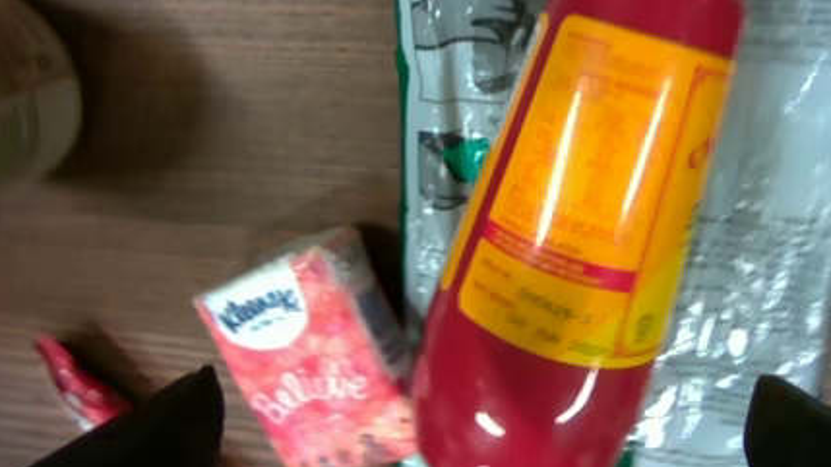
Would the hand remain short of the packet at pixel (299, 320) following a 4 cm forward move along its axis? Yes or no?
Yes
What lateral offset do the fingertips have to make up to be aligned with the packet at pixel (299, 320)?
6 cm to the left
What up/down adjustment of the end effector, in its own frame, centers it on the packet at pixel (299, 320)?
5 cm down
